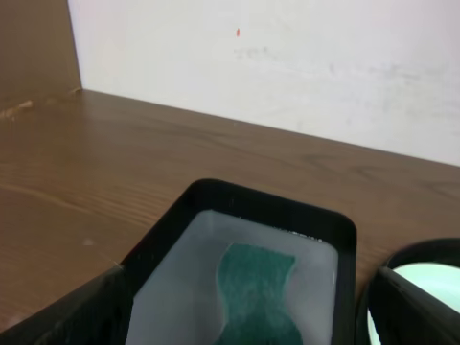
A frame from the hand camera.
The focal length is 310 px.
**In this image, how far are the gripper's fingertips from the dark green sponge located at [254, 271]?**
My estimate: 18.5 cm.

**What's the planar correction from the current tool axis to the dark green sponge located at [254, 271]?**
Shift 0.4 cm to the right and 12.5 cm down.

